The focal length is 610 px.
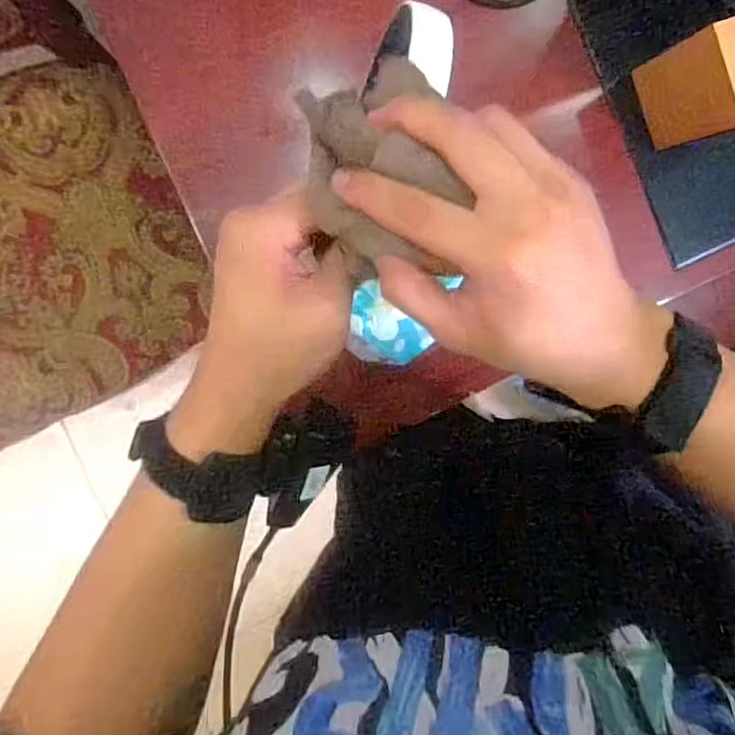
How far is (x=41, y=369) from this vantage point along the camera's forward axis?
0.87 m

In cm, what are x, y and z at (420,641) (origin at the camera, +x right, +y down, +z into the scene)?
(2.6, 11.3, 29.2)

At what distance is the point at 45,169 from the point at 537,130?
24.97 inches

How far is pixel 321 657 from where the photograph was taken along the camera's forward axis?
0.977ft

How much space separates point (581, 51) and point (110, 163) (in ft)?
2.00

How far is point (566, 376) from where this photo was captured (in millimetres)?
265

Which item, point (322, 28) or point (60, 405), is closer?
point (322, 28)

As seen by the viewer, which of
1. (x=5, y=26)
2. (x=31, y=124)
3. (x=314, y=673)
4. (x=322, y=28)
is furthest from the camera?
(x=31, y=124)

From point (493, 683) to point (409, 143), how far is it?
0.22m

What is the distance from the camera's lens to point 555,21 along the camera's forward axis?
0.57m

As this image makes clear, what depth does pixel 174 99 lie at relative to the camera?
1.807 feet

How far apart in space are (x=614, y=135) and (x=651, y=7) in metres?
0.14

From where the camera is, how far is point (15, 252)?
0.83 meters

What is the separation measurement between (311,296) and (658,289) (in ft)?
1.60

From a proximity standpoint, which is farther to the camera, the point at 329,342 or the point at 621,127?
the point at 621,127

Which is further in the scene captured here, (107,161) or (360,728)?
(107,161)

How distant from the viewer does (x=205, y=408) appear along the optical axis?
11.99 inches

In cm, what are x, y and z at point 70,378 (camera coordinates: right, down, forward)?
(-38.2, -0.2, 87.3)

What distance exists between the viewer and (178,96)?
0.55 m

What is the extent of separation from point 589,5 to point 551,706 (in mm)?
601

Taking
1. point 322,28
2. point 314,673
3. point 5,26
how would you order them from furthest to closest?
point 5,26
point 322,28
point 314,673

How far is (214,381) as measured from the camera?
0.30 meters

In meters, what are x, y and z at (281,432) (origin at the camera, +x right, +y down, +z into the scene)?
(-0.043, 0.029, 0.344)
